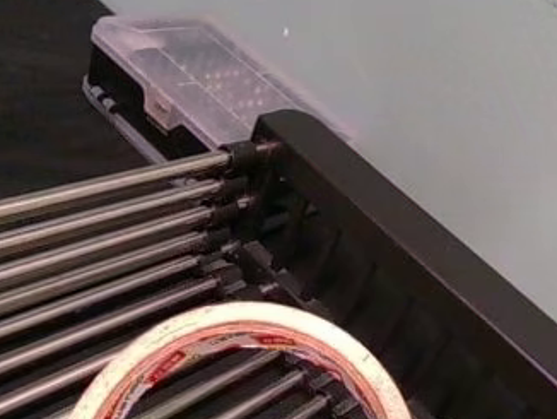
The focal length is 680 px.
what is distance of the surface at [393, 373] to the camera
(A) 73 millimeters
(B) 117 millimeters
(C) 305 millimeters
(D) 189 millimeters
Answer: C
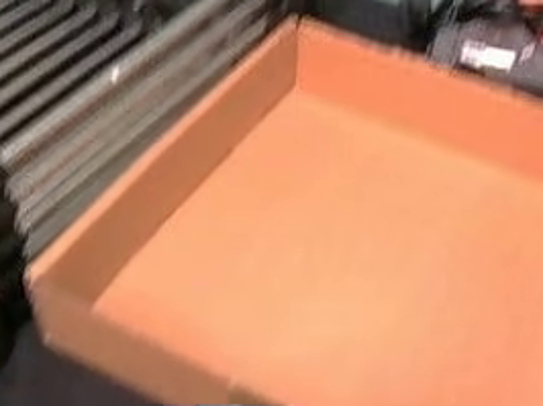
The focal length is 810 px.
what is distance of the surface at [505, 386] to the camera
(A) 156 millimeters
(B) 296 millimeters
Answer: B
